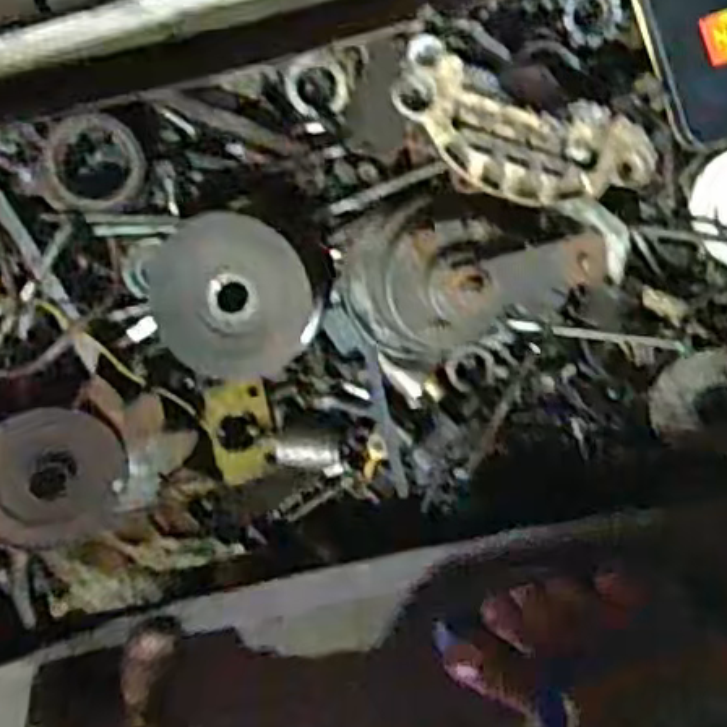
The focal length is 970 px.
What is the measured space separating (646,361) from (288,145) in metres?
0.213

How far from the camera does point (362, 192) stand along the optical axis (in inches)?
18.43

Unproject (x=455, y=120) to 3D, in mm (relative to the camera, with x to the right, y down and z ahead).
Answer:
(39, -102, 403)

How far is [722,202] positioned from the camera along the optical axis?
17.77 inches

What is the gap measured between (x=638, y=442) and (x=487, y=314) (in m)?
0.130

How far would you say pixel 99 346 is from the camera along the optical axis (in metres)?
0.501

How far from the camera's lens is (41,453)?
0.495m

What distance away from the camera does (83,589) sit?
20.33 inches

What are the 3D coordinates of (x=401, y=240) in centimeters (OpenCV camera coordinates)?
(1.7, -5.5, 43.1)

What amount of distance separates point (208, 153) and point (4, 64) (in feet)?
0.453

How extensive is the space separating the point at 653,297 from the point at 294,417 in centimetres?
19.7

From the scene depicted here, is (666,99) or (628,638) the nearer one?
(666,99)

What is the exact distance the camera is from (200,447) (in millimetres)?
518

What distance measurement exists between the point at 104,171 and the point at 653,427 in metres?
0.314

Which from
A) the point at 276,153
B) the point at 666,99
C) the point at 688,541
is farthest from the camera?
the point at 688,541

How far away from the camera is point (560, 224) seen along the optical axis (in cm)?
46.2

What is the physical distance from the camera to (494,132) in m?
0.408

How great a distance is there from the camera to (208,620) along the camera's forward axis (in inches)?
21.08

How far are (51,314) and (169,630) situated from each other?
17.5cm

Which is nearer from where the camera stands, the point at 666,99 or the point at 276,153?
the point at 666,99

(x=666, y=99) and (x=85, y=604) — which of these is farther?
(x=85, y=604)

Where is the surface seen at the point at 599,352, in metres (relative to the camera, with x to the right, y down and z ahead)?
(0.122, -0.005, 0.493)

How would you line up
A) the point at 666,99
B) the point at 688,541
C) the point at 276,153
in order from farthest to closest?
the point at 688,541 > the point at 276,153 > the point at 666,99
